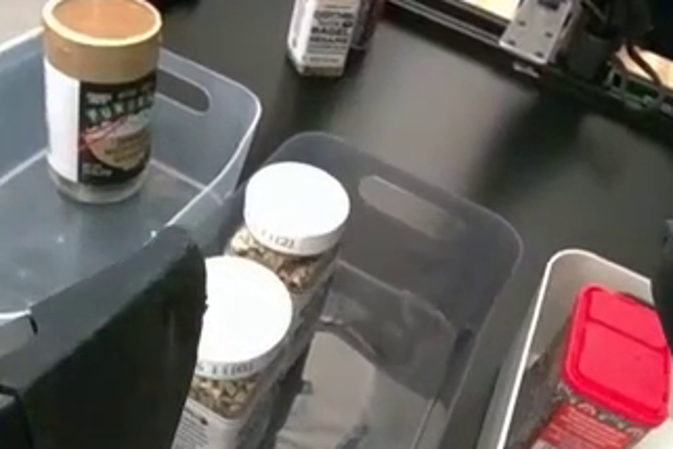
Q1. Which side of the cap at (246, 317) is the inner side, facing the red-topped jar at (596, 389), in the image, left or right?
A1. right

Q2. If the red-topped jar were moved halfway toward the cap at (246, 317), would it then be right of the cap at (246, 317) in the camera's view?
A2. yes

